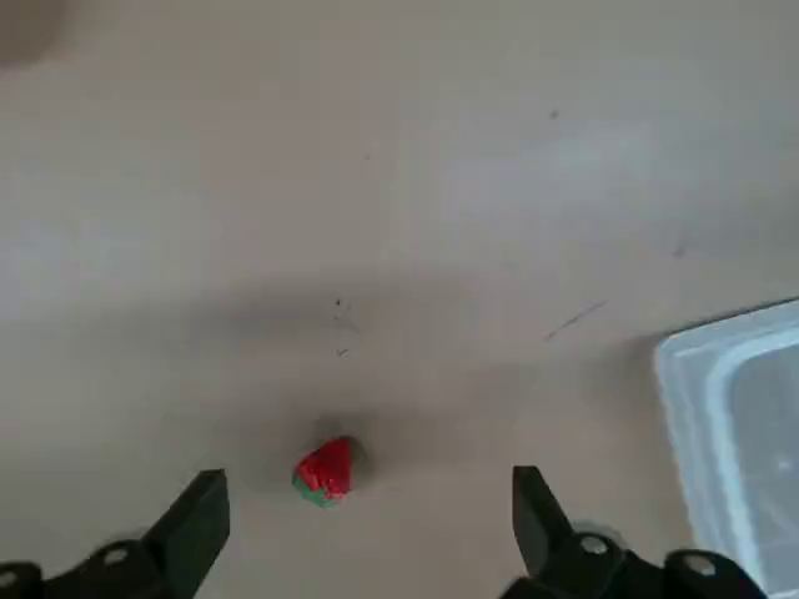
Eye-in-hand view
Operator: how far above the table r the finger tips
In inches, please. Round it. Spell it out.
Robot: five inches
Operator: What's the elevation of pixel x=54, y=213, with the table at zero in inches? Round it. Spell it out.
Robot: zero inches
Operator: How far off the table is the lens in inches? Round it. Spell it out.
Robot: eleven inches
